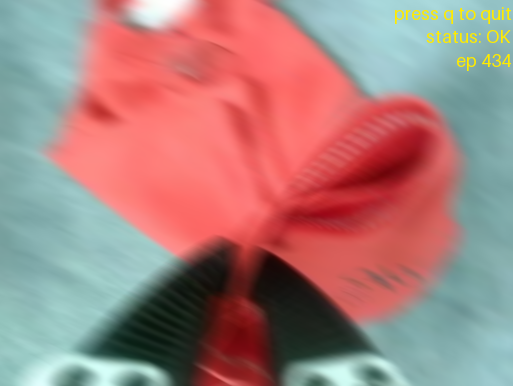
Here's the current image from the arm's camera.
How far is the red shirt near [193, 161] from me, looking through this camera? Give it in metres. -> 0.181
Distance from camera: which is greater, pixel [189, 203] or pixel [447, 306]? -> pixel [447, 306]
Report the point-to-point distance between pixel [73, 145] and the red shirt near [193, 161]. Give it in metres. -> 0.062
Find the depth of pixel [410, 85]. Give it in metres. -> 0.179
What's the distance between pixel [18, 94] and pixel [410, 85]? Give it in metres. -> 0.191
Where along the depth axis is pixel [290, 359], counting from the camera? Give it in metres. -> 0.080
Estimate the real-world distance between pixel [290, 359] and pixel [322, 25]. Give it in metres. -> 0.146
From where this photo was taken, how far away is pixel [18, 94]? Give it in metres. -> 0.175
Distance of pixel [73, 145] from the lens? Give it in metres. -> 0.184
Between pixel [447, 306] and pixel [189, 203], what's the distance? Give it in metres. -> 0.169
